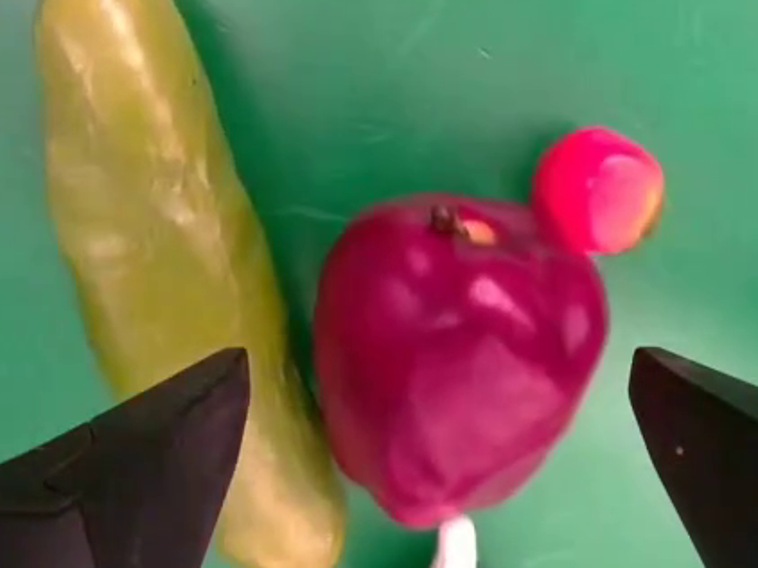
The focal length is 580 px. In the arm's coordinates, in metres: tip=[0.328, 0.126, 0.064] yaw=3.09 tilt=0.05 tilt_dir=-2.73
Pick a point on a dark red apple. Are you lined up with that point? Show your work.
Dark red apple: pixel (455, 356)
Where the gripper would land: (453, 363)
Offset right in the image ≈ 0.001 m
Offset up in the image ≈ 0.001 m
Image right, in the arm's axes = (cos(yaw), sin(yaw)) = (cos(3.09), sin(3.09)) = (-0.999, 0.052)
Image up, in the arm's axes = (-sin(yaw), cos(yaw)) = (-0.052, -0.999)
Move = offset right × image right + offset up × image up = 0.001 × (-0.999, 0.052) + 0.001 × (-0.052, -0.999) = (-0.001, -0.001) m
Target = tip + move = (0.328, 0.126) + (-0.001, -0.001) = (0.327, 0.125) m
Length of the move = √((-0.001)² + (-0.001)²) = 0.001 m
Lined up (within 0.02 m)? 0.001 < 0.02, so yes
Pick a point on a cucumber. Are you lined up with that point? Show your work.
Cucumber: pixel (178, 247)
Where the gripper would land: (453, 363)
Offset right in the image ≈ -0.057 m
Offset up in the image ≈ 0.018 m
Image right, in the arm's axes = (cos(yaw), sin(yaw)) = (cos(3.09), sin(3.09)) = (-0.999, 0.052)
Image up, in the arm's axes = (-sin(yaw), cos(yaw)) = (-0.052, -0.999)
Move = offset right × image right + offset up × image up = -0.057 × (-0.999, 0.052) + 0.018 × (-0.052, -0.999) = (0.056, -0.021) m
Target = tip + move = (0.328, 0.126) + (0.056, -0.021) = (0.384, 0.105) m
Length of the move = √(0.056² + (-0.021)²) = 0.060 m
Lined up (within 0.02 m)? 0.060 ≥ 0.02, so no
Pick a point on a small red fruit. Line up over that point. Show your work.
Small red fruit: pixel (597, 189)
Where the gripper would land: (453, 363)
Offset right in the image ≈ 0.041 m
Offset up in the image ≈ 0.027 m
Image right, in the arm's axes = (cos(yaw), sin(yaw)) = (cos(3.09), sin(3.09)) = (-0.999, 0.052)
Image up, in the arm's axes = (-sin(yaw), cos(yaw)) = (-0.052, -0.999)
Move = offset right × image right + offset up × image up = 0.041 × (-0.999, 0.052) + 0.027 × (-0.052, -0.999) = (-0.042, -0.025) m
Target = tip + move = (0.328, 0.126) + (-0.042, -0.025) = (0.286, 0.101) m
Length of the move = √((-0.042)² + (-0.025)²) = 0.049 m
Already lined up (within 0.02 m)? 0.049 ≥ 0.02, so no
